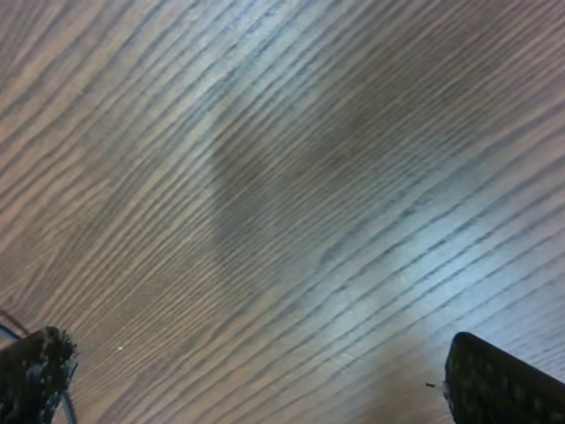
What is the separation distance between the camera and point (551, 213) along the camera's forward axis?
0.180 meters

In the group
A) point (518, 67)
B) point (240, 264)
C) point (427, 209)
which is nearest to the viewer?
point (518, 67)

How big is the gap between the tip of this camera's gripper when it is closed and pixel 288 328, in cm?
12.7

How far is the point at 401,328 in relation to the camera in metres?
0.212

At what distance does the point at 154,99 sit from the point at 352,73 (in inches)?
3.53

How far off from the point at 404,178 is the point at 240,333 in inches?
4.96

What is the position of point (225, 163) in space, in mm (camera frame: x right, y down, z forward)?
(-28, -24, 183)

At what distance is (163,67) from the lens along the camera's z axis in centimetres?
16.8

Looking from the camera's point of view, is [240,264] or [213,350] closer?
[240,264]

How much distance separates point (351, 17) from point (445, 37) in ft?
0.127

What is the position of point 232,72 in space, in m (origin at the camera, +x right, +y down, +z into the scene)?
(-0.022, -0.061, 0.167)

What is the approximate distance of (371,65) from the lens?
0.162m

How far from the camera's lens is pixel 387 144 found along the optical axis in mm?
174

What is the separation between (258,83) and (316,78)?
25mm

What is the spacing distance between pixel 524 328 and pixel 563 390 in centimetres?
16.0

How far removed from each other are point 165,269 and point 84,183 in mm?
62

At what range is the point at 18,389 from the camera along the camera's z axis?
72 mm

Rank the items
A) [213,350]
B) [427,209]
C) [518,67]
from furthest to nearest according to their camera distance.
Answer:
[213,350], [427,209], [518,67]

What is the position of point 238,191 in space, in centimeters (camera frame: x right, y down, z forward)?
(-2.2, -1.0, 18.8)

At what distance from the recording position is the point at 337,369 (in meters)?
0.227

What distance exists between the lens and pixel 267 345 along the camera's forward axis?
224mm

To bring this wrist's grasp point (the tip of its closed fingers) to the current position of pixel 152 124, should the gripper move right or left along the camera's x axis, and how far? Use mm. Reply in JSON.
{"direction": "left", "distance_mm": 57}

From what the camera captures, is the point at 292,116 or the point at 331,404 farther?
the point at 331,404

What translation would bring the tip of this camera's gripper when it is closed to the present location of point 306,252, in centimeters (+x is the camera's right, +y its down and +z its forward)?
(1.7, -1.4, 10.3)

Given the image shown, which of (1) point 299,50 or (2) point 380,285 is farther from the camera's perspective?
(2) point 380,285

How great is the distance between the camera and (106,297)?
0.722ft

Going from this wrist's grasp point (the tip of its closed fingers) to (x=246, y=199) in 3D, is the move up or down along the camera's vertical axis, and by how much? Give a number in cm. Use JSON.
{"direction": "up", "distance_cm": 4.1}
